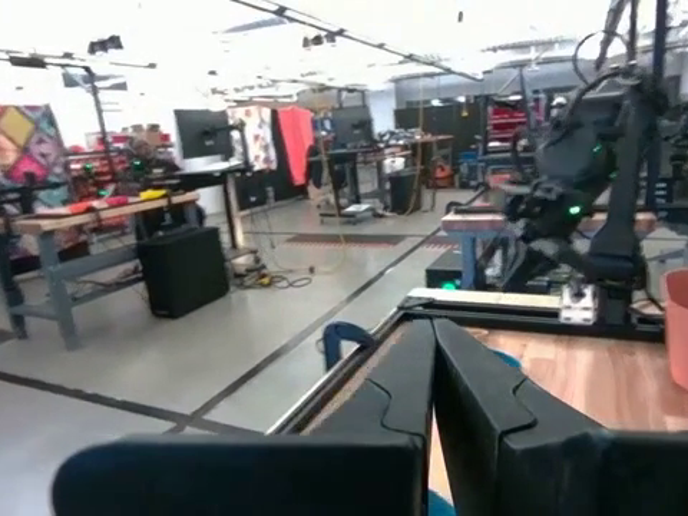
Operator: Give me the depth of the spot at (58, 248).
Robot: 3.61 m
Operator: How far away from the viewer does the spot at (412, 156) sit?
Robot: 5.76 m
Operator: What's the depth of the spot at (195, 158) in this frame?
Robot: 4.18 m
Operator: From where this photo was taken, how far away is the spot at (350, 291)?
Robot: 3.81 m
